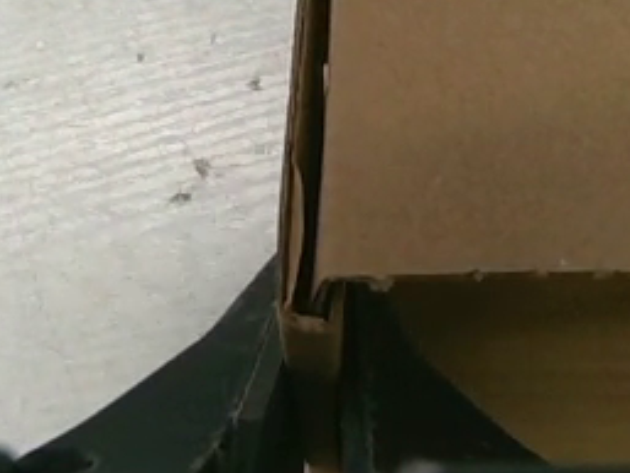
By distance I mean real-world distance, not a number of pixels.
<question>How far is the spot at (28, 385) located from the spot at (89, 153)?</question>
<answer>0.05 metres</answer>
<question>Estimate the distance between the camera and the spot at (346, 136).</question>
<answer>0.11 metres</answer>
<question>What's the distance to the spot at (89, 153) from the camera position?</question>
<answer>0.19 metres</answer>
